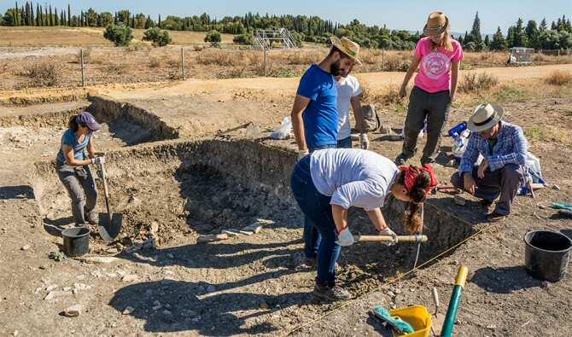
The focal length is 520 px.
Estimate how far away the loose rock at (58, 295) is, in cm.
461.7
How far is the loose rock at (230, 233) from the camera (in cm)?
646.1
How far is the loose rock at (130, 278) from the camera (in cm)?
513.3
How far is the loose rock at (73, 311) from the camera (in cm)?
432.4
